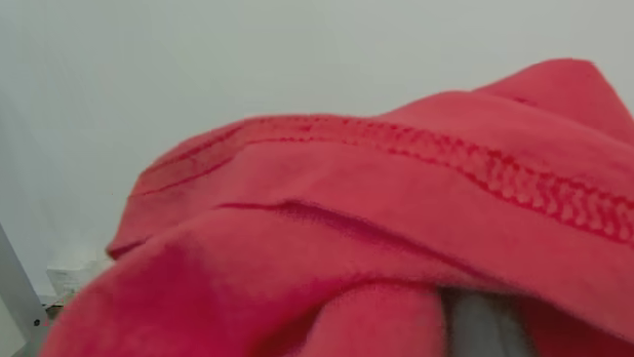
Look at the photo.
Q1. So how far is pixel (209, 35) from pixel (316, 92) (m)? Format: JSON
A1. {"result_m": 0.170}

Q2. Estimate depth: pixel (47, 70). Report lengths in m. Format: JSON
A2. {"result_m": 0.902}

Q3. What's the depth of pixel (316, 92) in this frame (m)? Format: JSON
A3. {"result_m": 0.709}

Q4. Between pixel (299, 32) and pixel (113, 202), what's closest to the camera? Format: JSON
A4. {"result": "pixel (299, 32)"}

